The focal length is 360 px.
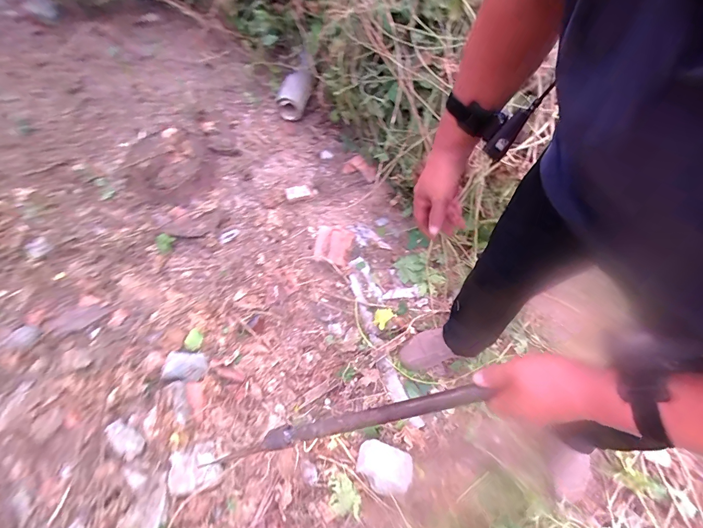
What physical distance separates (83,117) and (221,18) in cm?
65.1

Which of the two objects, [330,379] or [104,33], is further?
[104,33]

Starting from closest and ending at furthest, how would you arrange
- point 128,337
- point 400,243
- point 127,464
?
point 127,464, point 128,337, point 400,243

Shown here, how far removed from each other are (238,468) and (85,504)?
0.345m

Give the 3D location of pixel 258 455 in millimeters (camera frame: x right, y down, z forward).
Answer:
(-232, 478, 886)

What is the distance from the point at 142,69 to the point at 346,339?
1.335m

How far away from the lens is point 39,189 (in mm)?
1198

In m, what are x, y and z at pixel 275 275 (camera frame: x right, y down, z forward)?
(-0.237, 0.035, 1.100)

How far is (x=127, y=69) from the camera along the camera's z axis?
53.87 inches

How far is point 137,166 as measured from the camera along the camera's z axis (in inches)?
44.69

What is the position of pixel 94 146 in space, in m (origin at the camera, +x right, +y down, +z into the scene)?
(-0.931, -0.424, 1.285)

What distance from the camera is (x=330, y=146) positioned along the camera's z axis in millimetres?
1354

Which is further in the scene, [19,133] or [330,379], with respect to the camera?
[19,133]

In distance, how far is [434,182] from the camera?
52.1 cm

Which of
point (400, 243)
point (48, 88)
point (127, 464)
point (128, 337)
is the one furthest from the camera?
point (48, 88)

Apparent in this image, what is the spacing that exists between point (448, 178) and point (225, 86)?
4.058 ft

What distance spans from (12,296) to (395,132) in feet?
4.058

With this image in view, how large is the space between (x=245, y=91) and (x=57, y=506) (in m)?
1.370

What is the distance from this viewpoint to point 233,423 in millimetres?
901

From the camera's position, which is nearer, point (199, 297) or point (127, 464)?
point (127, 464)

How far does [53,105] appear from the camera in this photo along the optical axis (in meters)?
1.346

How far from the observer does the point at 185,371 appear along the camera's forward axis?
93.1cm

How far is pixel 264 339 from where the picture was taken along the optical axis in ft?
3.346
